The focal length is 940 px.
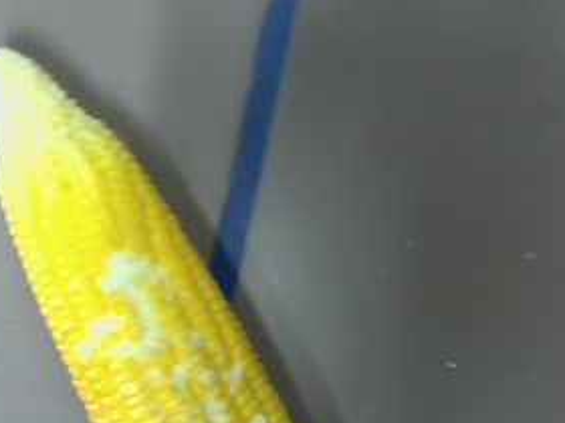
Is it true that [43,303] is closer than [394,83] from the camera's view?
Yes

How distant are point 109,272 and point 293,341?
0.243 feet

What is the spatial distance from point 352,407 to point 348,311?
0.033 meters

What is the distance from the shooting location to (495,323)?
12.28 inches

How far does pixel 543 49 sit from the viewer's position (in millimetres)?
300

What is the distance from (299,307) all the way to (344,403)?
3.6 cm

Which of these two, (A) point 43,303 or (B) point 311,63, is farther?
(B) point 311,63

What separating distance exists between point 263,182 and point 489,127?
0.250ft

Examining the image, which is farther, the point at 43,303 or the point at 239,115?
the point at 239,115

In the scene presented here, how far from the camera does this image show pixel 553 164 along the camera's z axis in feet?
1.002

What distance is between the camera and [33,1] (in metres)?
0.296

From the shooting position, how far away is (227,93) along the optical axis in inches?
11.87

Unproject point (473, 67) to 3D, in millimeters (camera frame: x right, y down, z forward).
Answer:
(62, -47, 301)

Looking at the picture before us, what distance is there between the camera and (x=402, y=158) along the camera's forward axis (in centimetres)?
30.5

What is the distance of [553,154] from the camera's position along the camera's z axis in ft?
1.000

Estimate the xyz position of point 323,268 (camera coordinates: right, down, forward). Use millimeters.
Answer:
(14, 19, 309)

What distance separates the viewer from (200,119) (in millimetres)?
303

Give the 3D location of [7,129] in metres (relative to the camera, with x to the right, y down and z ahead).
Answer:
(-0.079, -0.024, 0.274)

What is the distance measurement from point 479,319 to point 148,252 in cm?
11.4

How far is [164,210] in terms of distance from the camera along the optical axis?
28.0 centimetres

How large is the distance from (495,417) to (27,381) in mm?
155
